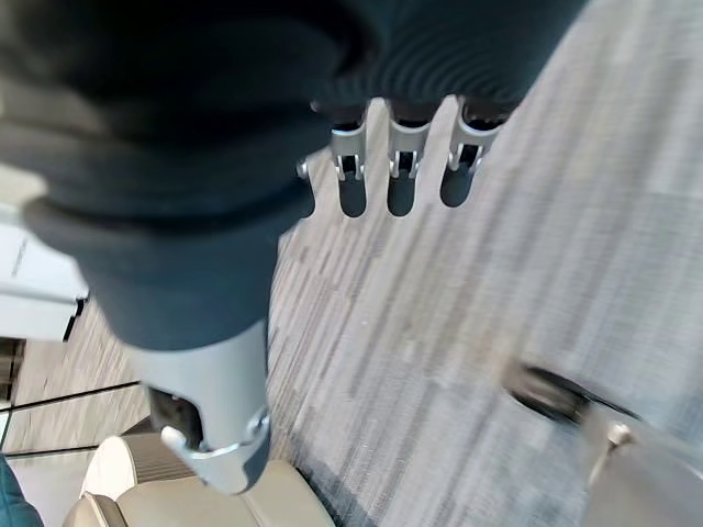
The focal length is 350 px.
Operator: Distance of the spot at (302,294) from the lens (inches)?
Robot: 39.4 in
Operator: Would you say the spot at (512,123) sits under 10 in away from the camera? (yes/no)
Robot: no
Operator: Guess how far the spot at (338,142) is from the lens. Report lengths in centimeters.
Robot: 14.0 cm
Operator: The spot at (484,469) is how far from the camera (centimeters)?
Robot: 59.3 cm
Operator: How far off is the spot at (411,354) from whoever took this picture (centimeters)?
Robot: 72.9 cm
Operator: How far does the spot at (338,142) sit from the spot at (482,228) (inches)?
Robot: 24.0 in
